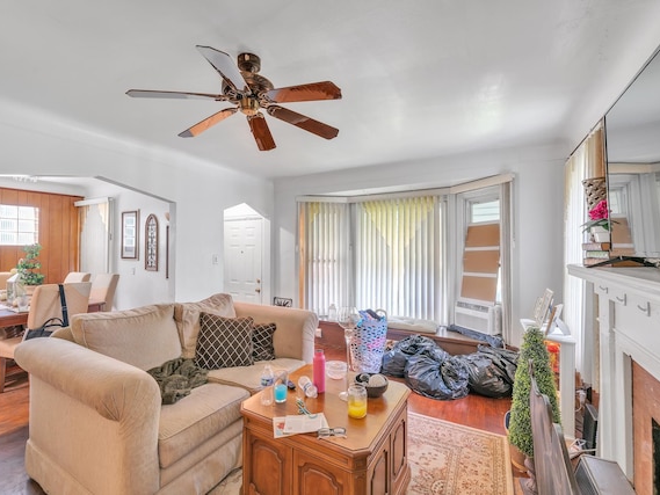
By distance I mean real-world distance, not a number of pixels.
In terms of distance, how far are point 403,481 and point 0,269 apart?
6.33 m

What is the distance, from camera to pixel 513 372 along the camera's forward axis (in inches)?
123

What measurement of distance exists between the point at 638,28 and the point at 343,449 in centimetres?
241

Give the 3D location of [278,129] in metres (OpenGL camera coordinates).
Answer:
(-0.47, 1.08, -2.91)

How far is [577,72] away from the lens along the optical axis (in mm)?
2018

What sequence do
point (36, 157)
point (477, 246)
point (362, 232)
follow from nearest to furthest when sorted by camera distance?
point (36, 157) → point (477, 246) → point (362, 232)

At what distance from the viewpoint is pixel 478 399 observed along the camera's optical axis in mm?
3087

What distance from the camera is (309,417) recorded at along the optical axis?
1609 millimetres

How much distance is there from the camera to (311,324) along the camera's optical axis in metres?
2.84

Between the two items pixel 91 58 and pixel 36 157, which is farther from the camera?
pixel 36 157

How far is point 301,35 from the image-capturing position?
1.63 metres

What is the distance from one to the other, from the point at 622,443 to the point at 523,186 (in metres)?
2.53

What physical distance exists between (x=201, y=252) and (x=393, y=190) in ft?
8.90

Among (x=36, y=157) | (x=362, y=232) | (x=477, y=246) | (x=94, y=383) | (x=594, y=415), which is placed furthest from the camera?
(x=362, y=232)

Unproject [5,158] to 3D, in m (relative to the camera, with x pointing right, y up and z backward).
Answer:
(-2.46, 0.68, -2.35)

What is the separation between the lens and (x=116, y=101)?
2.30 m

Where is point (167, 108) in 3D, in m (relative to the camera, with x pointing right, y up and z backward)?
(-1.26, 1.07, -2.44)

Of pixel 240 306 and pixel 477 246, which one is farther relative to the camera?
pixel 477 246

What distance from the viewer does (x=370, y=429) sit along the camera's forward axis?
60.9 inches

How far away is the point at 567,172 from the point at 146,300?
5.59 meters

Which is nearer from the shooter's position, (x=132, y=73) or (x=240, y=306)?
(x=132, y=73)

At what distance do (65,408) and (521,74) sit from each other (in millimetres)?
3283

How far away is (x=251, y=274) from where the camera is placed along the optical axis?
5.19 meters
